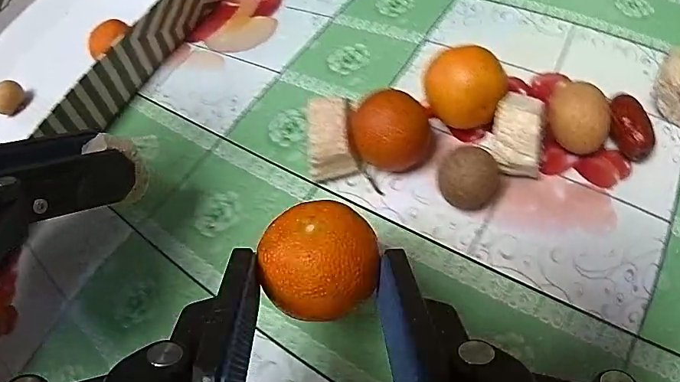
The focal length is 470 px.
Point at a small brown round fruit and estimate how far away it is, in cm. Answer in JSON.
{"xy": [469, 179], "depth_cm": 15.2}
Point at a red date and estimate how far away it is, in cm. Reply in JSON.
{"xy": [631, 123], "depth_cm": 14.8}
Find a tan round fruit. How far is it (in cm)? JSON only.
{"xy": [580, 116], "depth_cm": 15.1}
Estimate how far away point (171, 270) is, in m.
0.181
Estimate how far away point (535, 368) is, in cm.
12.4
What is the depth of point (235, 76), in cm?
25.0
